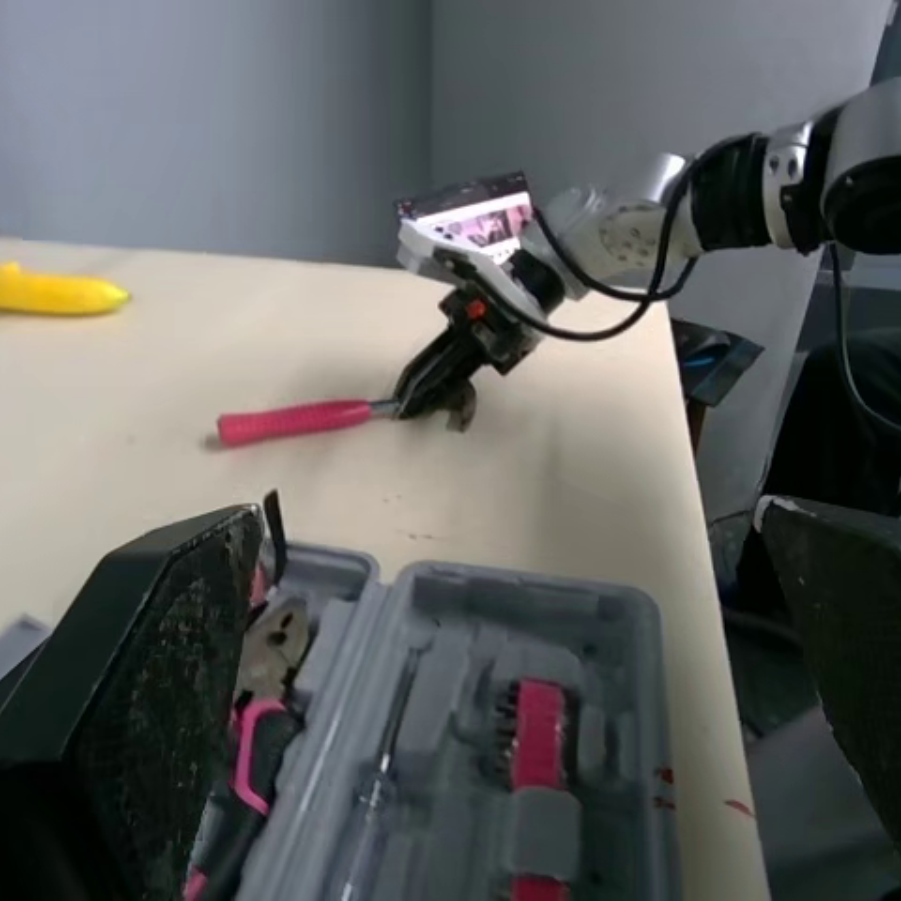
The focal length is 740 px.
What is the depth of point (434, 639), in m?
0.313
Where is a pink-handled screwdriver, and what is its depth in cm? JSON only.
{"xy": [333, 413], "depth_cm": 48.1}
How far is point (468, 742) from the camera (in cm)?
27.0
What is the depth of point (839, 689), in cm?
8.5
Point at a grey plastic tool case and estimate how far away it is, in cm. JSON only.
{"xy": [490, 627], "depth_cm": 32.0}
